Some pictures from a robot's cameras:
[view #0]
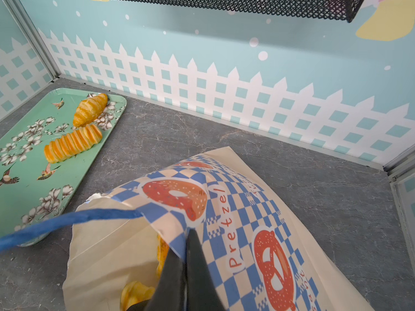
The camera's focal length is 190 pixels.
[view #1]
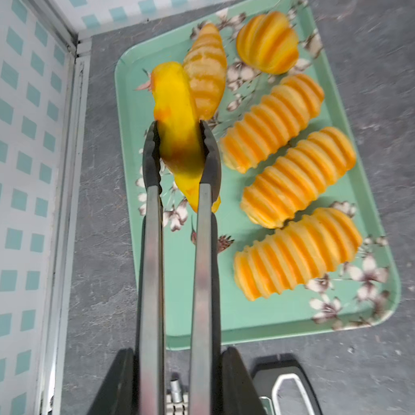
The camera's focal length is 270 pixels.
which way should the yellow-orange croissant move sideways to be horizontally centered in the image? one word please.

left

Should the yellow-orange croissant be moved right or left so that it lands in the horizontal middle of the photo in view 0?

right

